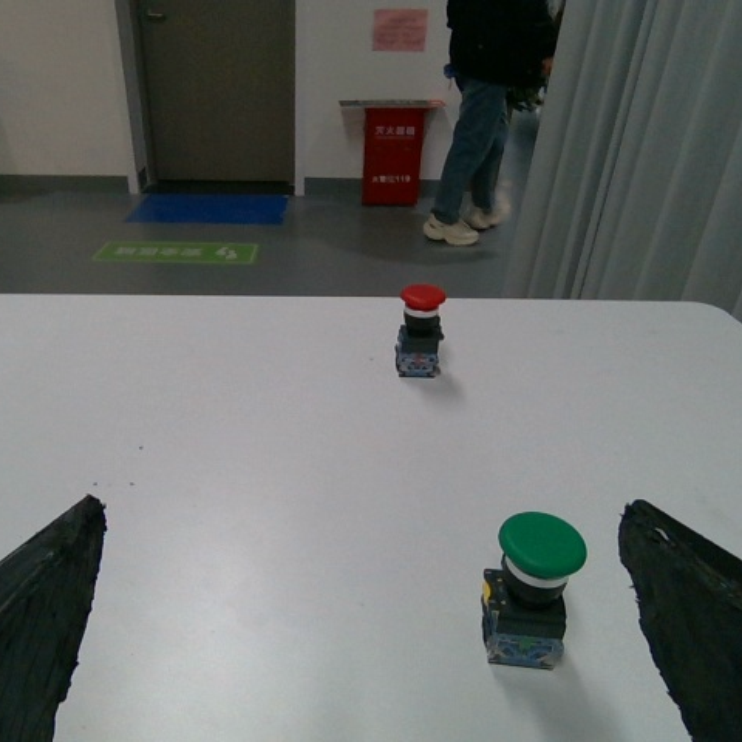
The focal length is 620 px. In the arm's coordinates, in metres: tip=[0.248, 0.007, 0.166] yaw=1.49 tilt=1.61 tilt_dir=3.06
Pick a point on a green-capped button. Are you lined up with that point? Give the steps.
Green-capped button: pixel (530, 588)
Where the gripper would land, going straight down: below the image
Offset right in the image: about 0.090 m
Offset up in the image: about 0.121 m
Image right, in the arm's axes = (cos(yaw), sin(yaw)) = (cos(1.49), sin(1.49)) = (0.081, 0.997)
Image up, in the arm's axes = (-sin(yaw), cos(yaw)) = (-0.997, 0.081)
Move = offset right * image right + offset up * image up = 0.090 * (0.081, 0.997) + 0.121 * (-0.997, 0.081) = (-0.113, 0.100) m
New position = tip + move = (0.248, 0.007) + (-0.113, 0.100) = (0.135, 0.107) m
Distance to move = sqrt((-0.113)^2 + 0.100^2) = 0.151 m
Lined up (within 0.02 m)? 0.151 >= 0.02, so no
